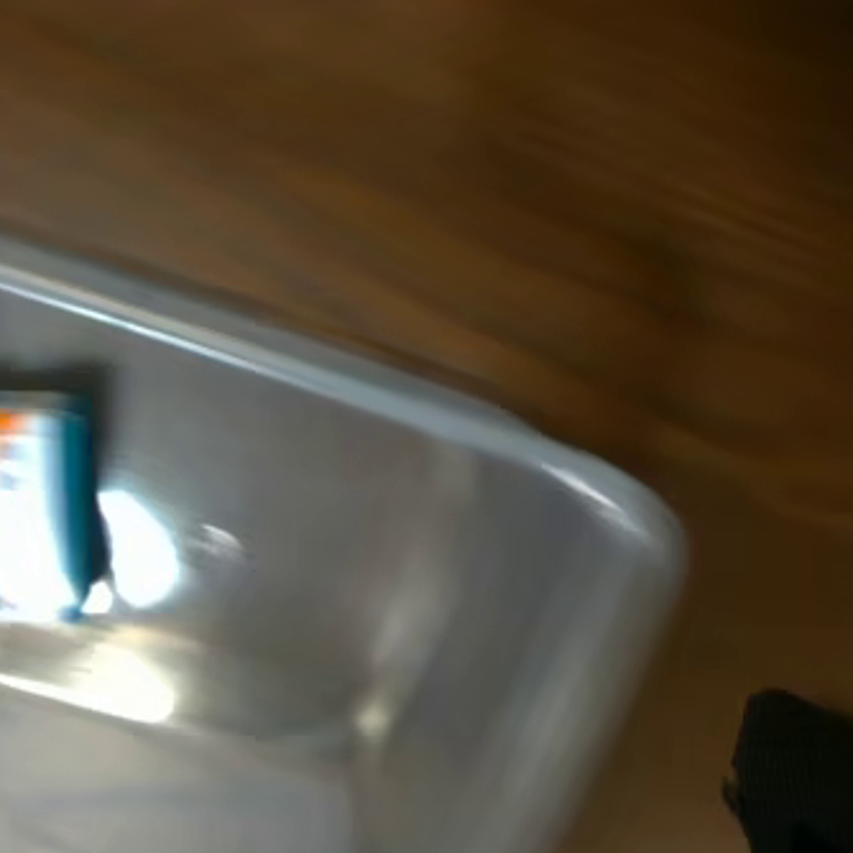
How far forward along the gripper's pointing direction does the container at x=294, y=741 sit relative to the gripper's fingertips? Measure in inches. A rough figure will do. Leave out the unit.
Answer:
7
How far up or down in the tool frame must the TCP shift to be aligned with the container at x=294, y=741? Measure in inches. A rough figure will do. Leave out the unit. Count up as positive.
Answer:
-6
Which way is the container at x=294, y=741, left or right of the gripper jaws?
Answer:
left
